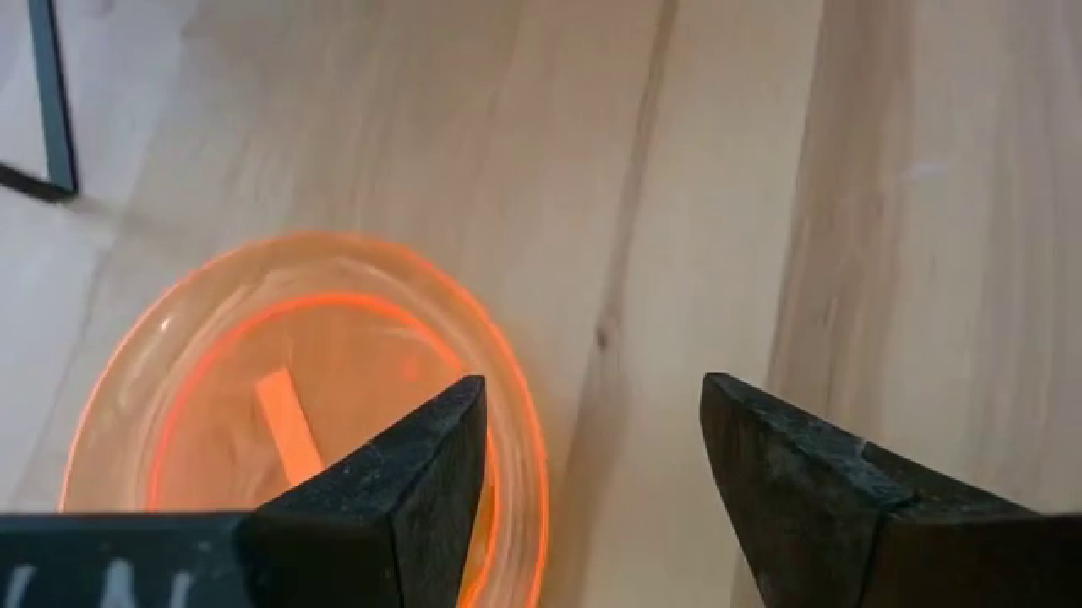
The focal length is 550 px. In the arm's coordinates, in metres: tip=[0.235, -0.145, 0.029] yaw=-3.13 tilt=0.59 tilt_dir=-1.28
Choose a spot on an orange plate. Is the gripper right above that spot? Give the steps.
Orange plate: pixel (305, 406)
Going straight down, the gripper lands at: (612, 411)
Offset right in the image ~ -0.095 m
Offset up in the image ~ 0.002 m
Image right, in the arm's axes = (cos(yaw), sin(yaw)) = (cos(-3.13), sin(-3.13)) = (-1.000, -0.012)
Image up, in the arm's axes = (-sin(yaw), cos(yaw)) = (0.012, -1.000)
Move = offset right * image right + offset up * image up = -0.095 * (-1.000, -0.012) + 0.002 * (0.012, -1.000) = (0.095, -0.001) m
Goal = tip + move = (0.235, -0.145) + (0.095, -0.001) = (0.330, -0.146) m
Distance to move = sqrt(0.095**2 + (-0.001)**2) = 0.095 m
Lined up (within 0.02 m)? 0.095 >= 0.02, so no
